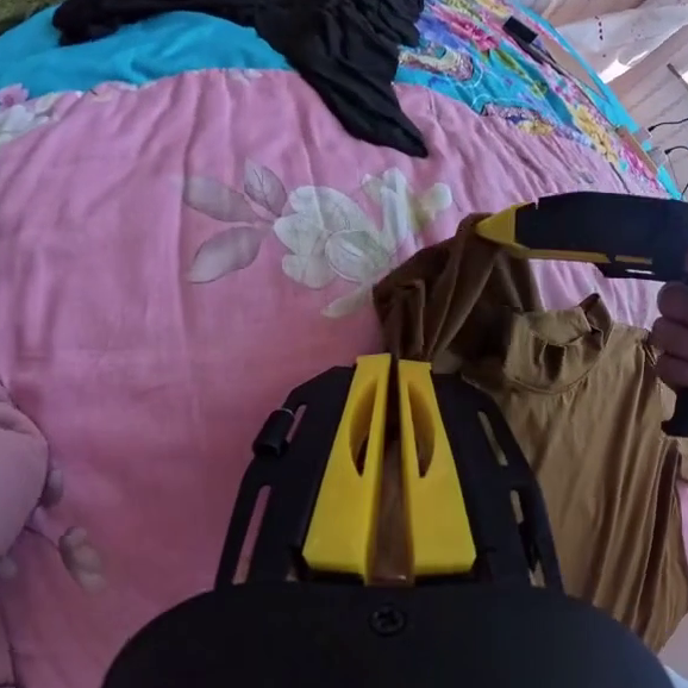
Tell me how far into the scene the spot at [445, 608] sits, measured from the camera. [inches]

1.7 inches.

Which one is farther, camera-wise: the pink flowered quilt located at [135, 273] or the khaki long sleeve located at [600, 441]?

The khaki long sleeve.

Along the viewing direction, how far away is the spot at [144, 389], in inches?

7.1 inches.

Compare the depth of the spot at [216, 208] and the spot at [143, 556]. Which is farther?

The spot at [216, 208].

Which of the spot at [150, 195] and the spot at [629, 475] is at the greater distance from the camera?

The spot at [629, 475].

Say the depth of the spot at [119, 368]. [inches]

7.0 inches.

